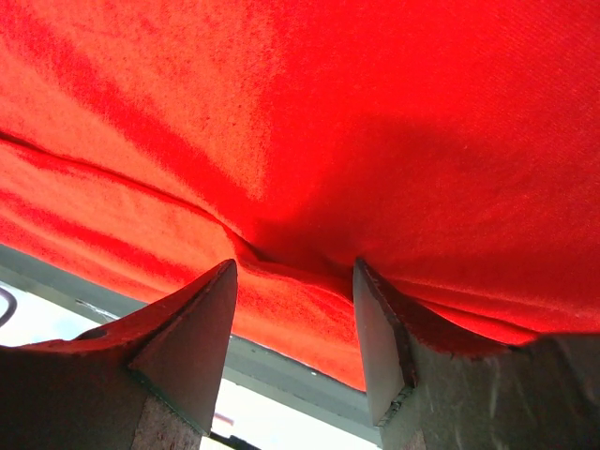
* **the point at [139, 168] distance from viewpoint:** 0.148 meters
* **the point at [140, 232] distance from viewpoint:** 0.179 meters
* **the point at [530, 67] distance from viewpoint:** 0.079 meters
* **the point at [456, 126] distance from viewpoint:** 0.093 meters
* **the point at [177, 97] distance from viewpoint:** 0.116 meters
* **the point at [554, 265] distance from viewpoint:** 0.112 meters
* **the point at [1, 145] observed depth:** 0.166 meters
